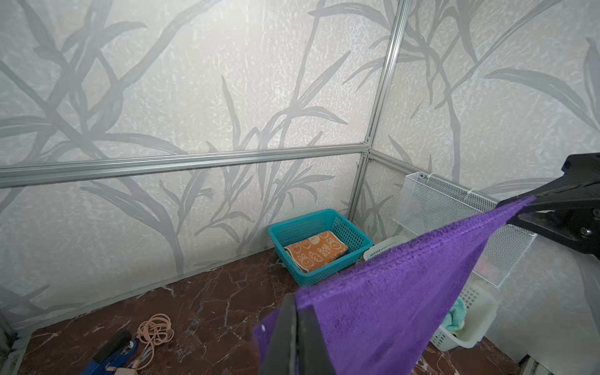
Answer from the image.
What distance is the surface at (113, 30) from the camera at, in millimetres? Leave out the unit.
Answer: 428
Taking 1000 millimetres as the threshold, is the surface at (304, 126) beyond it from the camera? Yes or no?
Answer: No
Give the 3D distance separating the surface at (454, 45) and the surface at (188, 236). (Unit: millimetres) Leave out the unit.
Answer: 1044
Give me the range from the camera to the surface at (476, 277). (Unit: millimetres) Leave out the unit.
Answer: 701
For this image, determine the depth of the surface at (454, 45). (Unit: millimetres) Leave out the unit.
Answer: 678
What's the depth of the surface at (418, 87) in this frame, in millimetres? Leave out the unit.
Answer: 785
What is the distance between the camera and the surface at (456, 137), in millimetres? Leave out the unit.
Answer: 708
